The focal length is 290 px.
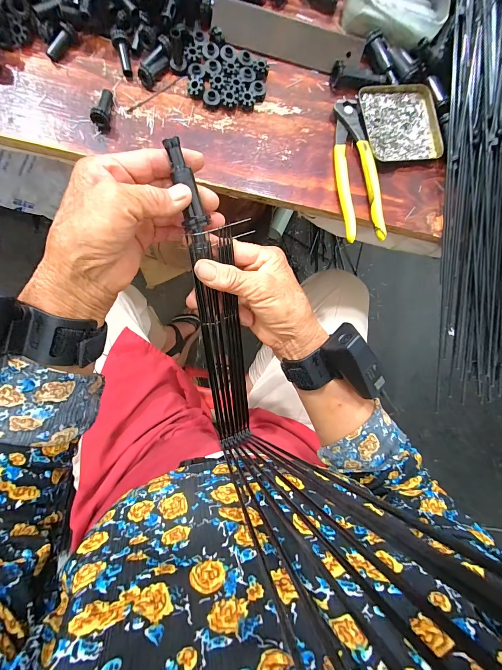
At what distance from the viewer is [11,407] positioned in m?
0.201

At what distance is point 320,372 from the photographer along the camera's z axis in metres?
0.279

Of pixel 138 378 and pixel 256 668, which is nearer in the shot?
pixel 256 668

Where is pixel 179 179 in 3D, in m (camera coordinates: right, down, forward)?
(-0.057, -0.123, 0.233)

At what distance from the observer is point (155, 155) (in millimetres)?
226

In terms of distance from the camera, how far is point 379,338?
1.120 metres

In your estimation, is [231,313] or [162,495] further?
[231,313]

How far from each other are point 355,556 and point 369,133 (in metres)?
0.420

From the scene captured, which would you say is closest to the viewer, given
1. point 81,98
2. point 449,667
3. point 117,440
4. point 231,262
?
point 449,667

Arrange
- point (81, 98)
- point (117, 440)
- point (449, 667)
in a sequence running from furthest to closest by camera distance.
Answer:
point (117, 440), point (81, 98), point (449, 667)

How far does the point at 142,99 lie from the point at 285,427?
428mm

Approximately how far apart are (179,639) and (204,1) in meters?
0.538

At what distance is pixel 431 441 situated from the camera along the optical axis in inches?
43.46

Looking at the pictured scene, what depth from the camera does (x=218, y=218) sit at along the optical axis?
0.264m

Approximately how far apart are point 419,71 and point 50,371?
51.3cm

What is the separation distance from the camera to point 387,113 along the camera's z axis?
35.7 centimetres

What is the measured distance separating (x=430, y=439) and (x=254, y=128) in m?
1.199

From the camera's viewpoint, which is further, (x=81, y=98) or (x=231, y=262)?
(x=81, y=98)

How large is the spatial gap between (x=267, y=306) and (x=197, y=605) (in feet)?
0.664

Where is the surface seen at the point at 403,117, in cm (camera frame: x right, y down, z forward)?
(18.7, -26.6, 36.1)

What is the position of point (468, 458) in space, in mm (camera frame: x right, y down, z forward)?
(829, 469, 1121)

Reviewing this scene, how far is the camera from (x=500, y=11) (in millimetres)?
324

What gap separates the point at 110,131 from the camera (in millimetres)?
313
